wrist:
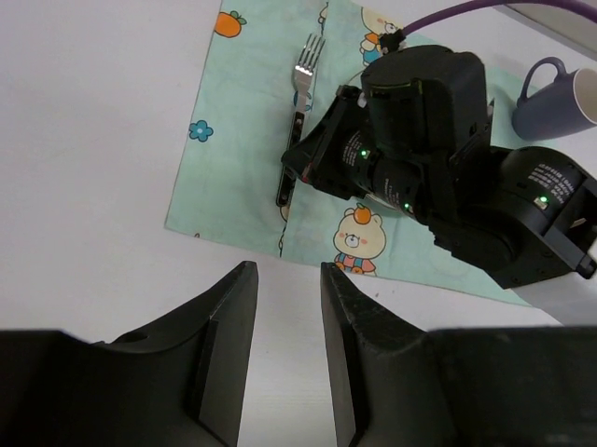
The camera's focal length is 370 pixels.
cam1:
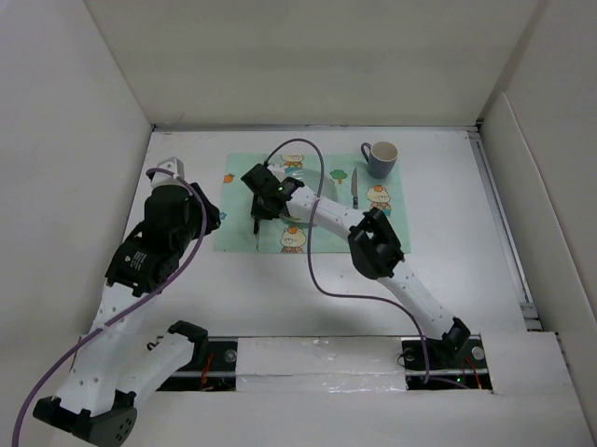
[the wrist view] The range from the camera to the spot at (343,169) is 335 mm.
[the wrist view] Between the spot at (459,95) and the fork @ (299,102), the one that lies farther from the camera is the fork @ (299,102).
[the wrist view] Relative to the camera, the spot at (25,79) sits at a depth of 350 mm.
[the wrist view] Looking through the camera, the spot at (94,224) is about 358 mm away.
